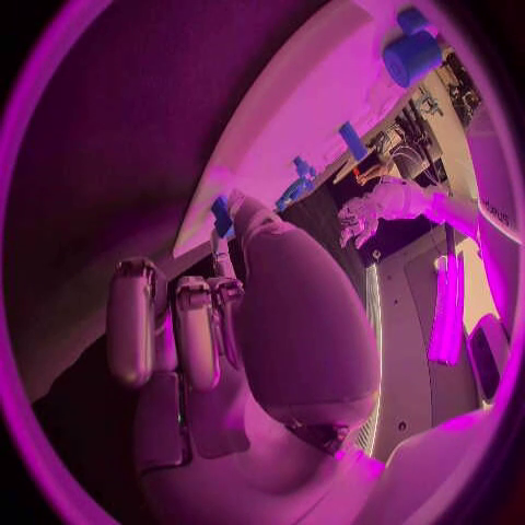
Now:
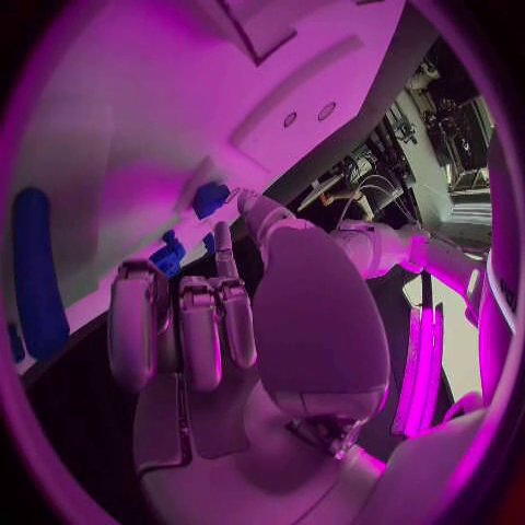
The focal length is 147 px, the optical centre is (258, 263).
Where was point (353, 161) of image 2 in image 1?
[384, 133]
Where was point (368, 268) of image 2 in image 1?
[400, 210]
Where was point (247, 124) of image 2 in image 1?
[358, 123]
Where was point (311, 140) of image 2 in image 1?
[369, 127]
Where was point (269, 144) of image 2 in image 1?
[359, 131]
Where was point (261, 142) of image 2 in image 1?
[358, 130]
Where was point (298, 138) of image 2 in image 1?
[366, 127]
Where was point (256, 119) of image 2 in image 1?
[361, 122]
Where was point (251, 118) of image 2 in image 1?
[359, 121]
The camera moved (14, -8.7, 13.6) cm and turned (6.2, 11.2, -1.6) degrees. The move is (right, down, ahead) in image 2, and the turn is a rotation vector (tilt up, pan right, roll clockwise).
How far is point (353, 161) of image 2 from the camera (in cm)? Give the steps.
Same point in image 1: (384, 133)
Lens distortion: too large to triangulate
Depth by eye ≈ 97.9 cm
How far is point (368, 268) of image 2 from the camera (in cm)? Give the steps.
Same point in image 1: (400, 210)
Lens distortion: too large to triangulate
Depth by eye ≈ 24.7 cm
